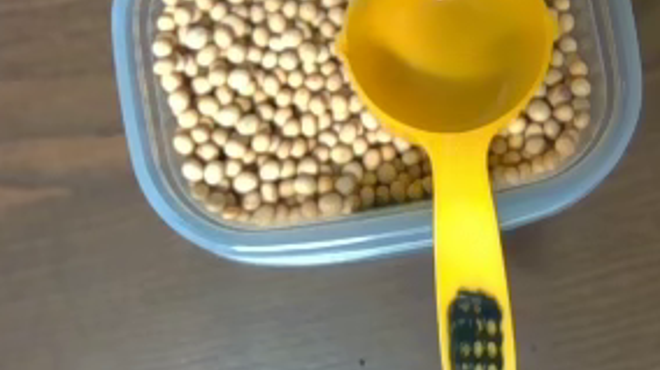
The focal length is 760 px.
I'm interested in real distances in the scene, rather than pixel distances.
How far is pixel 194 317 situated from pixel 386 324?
78mm

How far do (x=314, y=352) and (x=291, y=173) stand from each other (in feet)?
0.289

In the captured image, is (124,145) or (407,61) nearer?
(407,61)

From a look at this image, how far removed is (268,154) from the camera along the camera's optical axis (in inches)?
10.01

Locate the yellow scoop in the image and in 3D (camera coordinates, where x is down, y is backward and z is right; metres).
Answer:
[449,26], at (-0.052, -0.247, 0.040)

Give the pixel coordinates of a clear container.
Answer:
(154, 159)

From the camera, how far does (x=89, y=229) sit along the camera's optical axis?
12.50 inches

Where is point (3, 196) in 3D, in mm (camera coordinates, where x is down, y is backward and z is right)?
(5, -322, -133)

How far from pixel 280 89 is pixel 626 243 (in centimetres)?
15.0

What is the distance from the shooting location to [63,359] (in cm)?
31.6

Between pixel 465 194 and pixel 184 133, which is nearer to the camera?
pixel 465 194

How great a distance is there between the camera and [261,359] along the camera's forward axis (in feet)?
1.006

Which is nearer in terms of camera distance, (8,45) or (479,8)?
(479,8)

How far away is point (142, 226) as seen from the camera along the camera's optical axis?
1.034ft

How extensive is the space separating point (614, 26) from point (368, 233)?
0.100m

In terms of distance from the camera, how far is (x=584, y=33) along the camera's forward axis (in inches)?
9.44

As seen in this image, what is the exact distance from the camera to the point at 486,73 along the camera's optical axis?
241 mm

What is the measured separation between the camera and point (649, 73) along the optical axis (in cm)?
29.4

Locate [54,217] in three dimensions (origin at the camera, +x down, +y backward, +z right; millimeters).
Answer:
(13, -319, -112)
